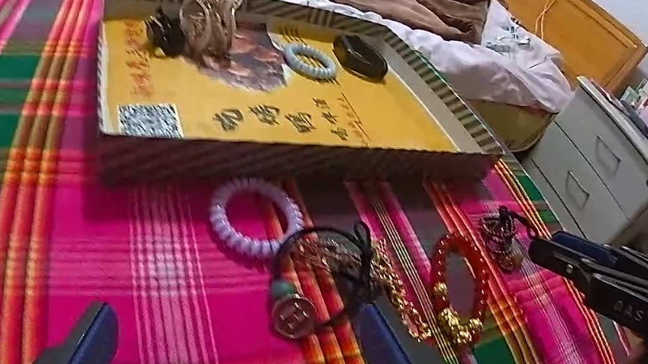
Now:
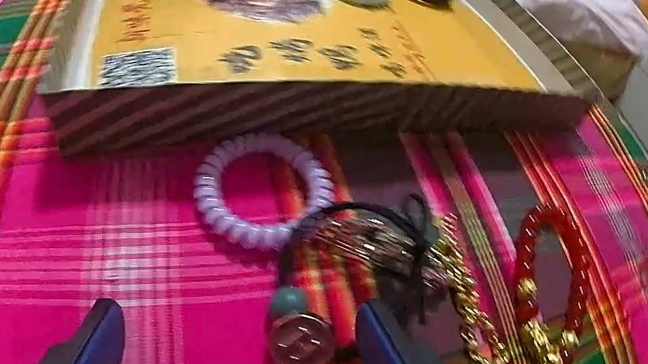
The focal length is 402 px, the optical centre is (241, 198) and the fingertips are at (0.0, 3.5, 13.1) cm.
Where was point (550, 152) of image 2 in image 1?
[458, 196]
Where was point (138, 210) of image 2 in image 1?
[167, 227]
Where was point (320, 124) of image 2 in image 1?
[289, 172]
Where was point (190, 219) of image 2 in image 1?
[205, 235]
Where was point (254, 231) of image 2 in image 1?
[255, 245]
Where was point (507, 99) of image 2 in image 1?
[426, 157]
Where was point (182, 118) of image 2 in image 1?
[199, 162]
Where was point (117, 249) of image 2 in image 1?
[155, 255]
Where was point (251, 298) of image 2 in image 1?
[255, 290]
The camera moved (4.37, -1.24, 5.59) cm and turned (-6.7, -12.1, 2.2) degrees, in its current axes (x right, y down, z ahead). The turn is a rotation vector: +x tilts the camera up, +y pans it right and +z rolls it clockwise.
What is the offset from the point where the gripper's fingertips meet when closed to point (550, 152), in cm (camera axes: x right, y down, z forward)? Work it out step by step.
Match in image 1: (458, 196)
Lens distortion: too large to triangulate
Depth ≈ 19.0 cm
Right of the camera ≈ 18.8 cm
Down from the camera ≈ -2.9 cm
Offset = (right, down, depth) - fingertips = (18.8, -2.9, 19.0) - (0.0, 3.5, 13.1) = (18.8, -6.4, 5.9) cm
If I closed now, would that point be between the fingertips? no
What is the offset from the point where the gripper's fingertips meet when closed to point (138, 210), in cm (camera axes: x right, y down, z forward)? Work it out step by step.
Match in image 1: (167, 227)
Lens distortion: small
Without the rotation = (167, 227) rotated by (6.7, 12.1, -2.2) degrees = (253, 181)
Parallax in x = 253 - 138 = 115 px
Pixels from centre = 253 - 241 = 12 px
Depth = (focal length * move right - pixels from centre * move ahead) / parallax = (402 * 4.37 - 12 * 5.59) / 115 = (1756.74 - 67.08) / 115 = 1689.66 / 115 = 14.7 cm
Right of the camera = (x - centre x) * depth / focal length = (138 - 241) * 14.7 / 402 = -3.8 cm
Down from the camera = (y - centre y) * depth / focal length = (210 - 198) * 14.7 / 402 = 0.4 cm
Offset = (right, down, depth) - fingertips = (-3.8, 0.4, 14.7) - (0.0, 3.5, 13.1) = (-3.8, -3.1, 1.6) cm
If I closed now, would that point be between the fingertips? no
